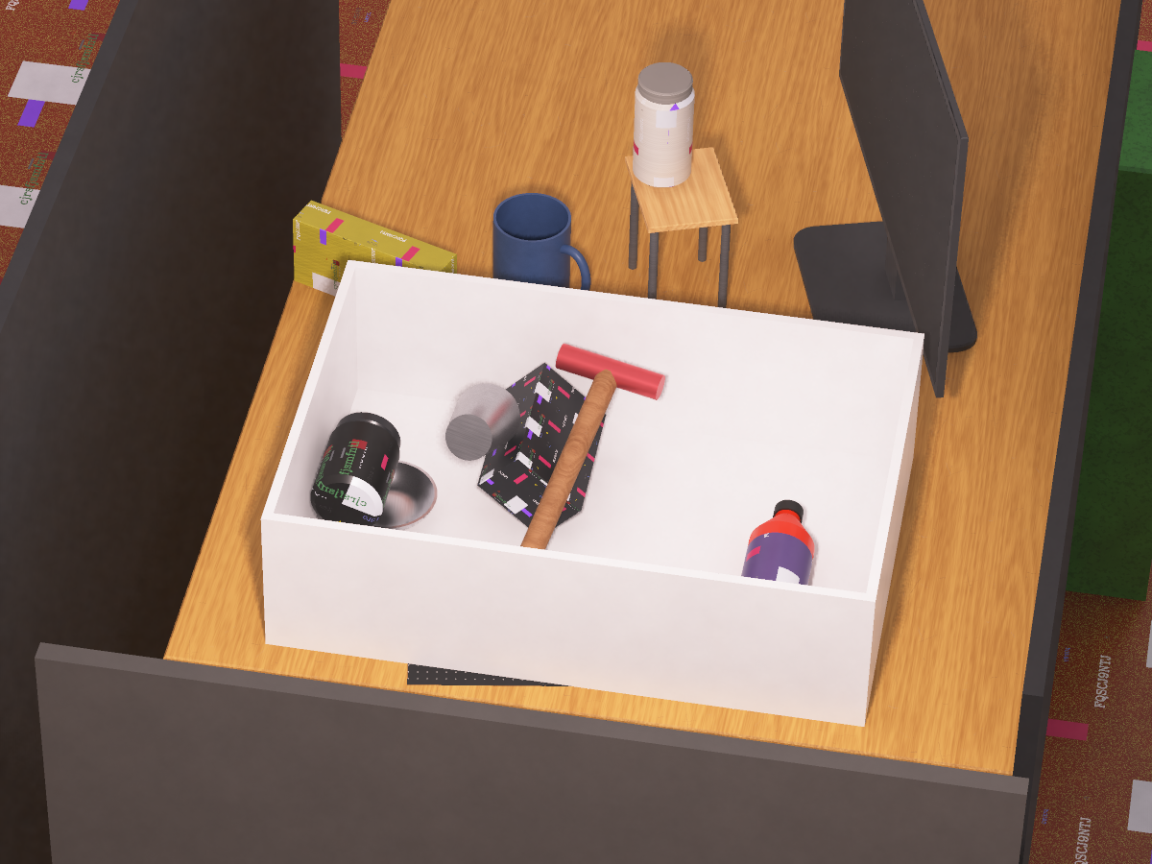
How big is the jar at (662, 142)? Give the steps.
Real size: about 13.6 cm
Endpoints: (661, 187), (665, 63)
Apparent size = sqrt((665 - 661)^2 + (187 - 63)^2) = 124 px
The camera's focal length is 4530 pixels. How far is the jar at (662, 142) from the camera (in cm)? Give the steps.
Depth = focal length * real size / apparent size = 4530 * 13.6 / 124 = 496.8 cm
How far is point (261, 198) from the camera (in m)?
5.88
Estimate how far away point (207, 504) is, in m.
5.79
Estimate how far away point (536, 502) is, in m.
4.59
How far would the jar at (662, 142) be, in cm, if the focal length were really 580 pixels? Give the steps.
Depth = focal length * real size / apparent size = 580 * 13.6 / 124 = 63.6 cm
